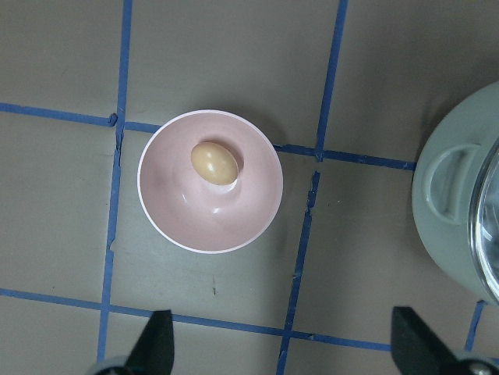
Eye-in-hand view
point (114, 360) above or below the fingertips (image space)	below
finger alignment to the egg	left 5.4 centimeters, then up 6.1 centimeters
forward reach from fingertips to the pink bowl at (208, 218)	27.0 centimeters
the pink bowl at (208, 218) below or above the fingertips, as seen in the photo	above
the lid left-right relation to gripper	right
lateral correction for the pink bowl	left
